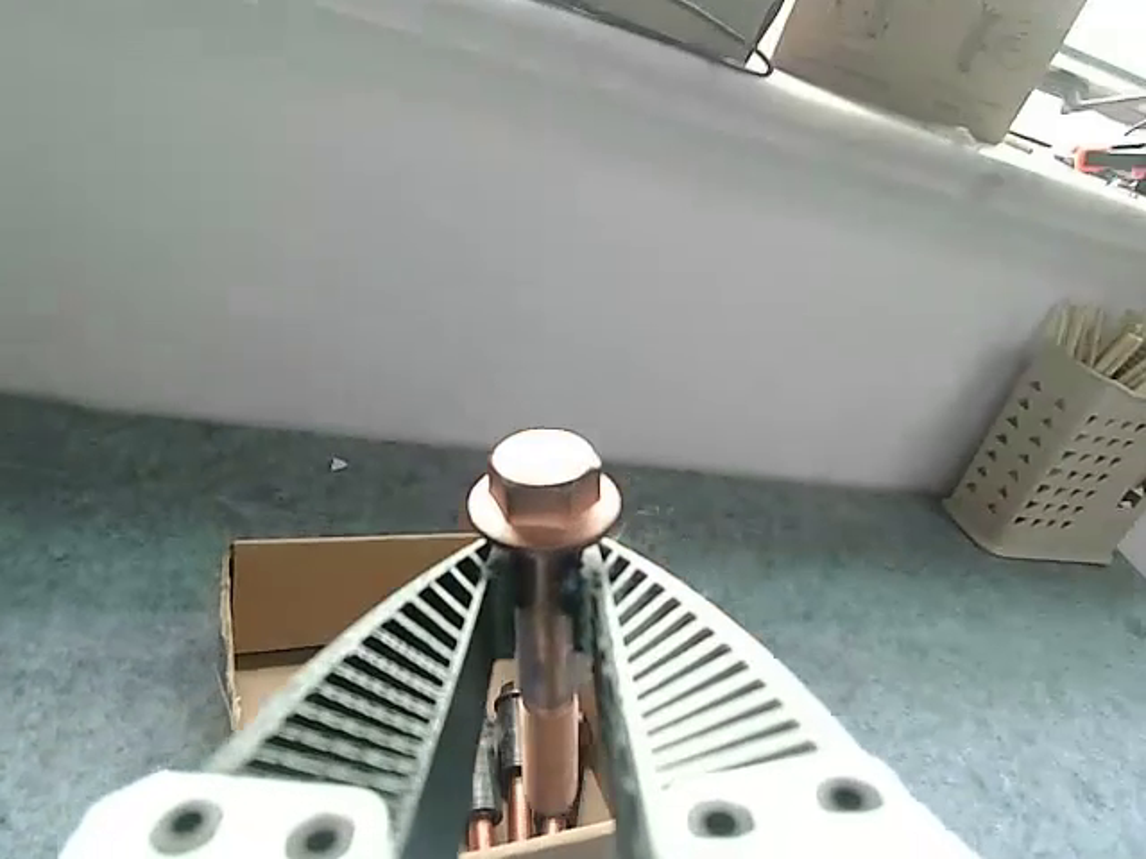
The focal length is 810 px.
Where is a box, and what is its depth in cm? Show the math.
Location: (953, 61)
Endpoints: (790, 71), (1044, 71)
Span in pixels = 1044 - 790 = 254 px
Physical span ≈ 16.6 cm
Depth = focal length * physical span / span in pixels = 810 * 16.6 / 254 = 52.9 cm
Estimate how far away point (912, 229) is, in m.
0.539
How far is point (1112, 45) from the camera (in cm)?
100.3
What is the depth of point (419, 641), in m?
0.104
